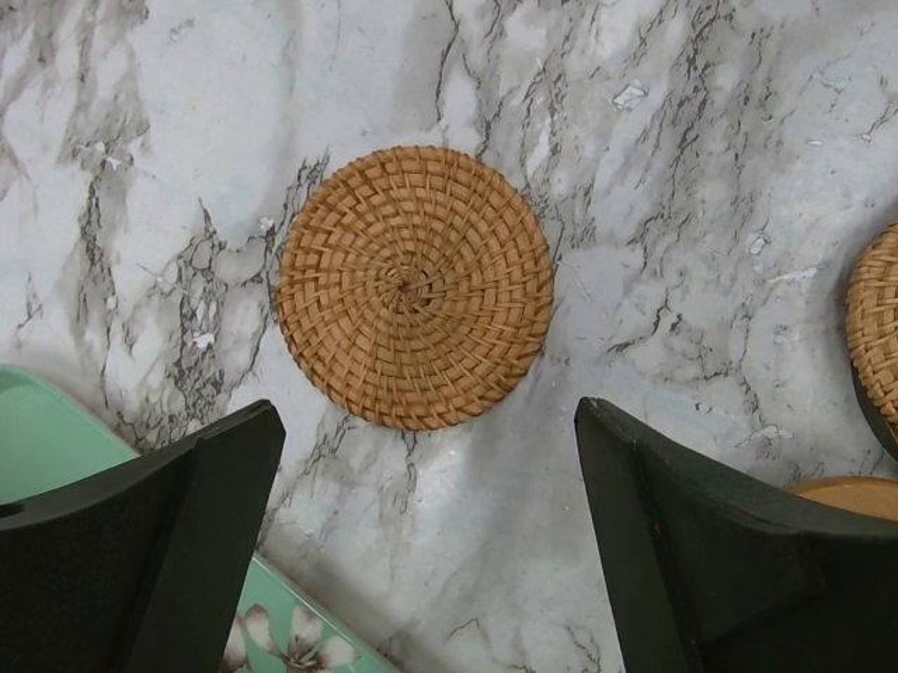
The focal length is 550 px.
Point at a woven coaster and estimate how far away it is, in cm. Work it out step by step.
Position in the image: (416, 286)
Edge pixels: (392, 425), (439, 148)
Apparent size = √((439 − 392)² + (425 − 148)²) = 281 px
Physical size ≈ 10.5 cm
Depth = focal length × physical size ÷ apparent size = 550 × 10.5 ÷ 281 = 20.6 cm
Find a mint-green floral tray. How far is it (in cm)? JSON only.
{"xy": [282, 634], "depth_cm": 22.6}
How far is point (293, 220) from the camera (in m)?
0.220
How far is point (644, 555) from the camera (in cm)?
10.1
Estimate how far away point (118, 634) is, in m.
0.077
